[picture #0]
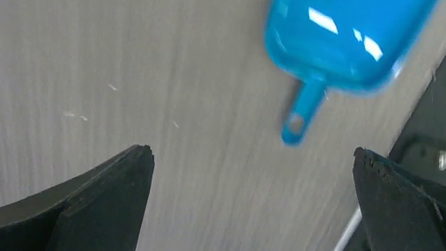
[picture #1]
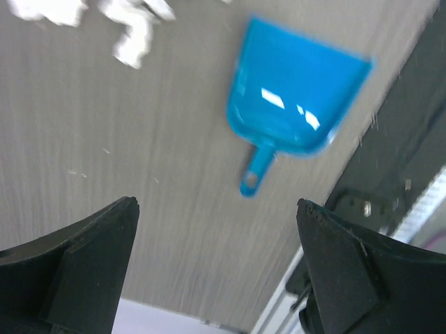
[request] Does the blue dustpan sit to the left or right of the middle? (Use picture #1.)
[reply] Right
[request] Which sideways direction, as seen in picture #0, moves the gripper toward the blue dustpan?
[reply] Right
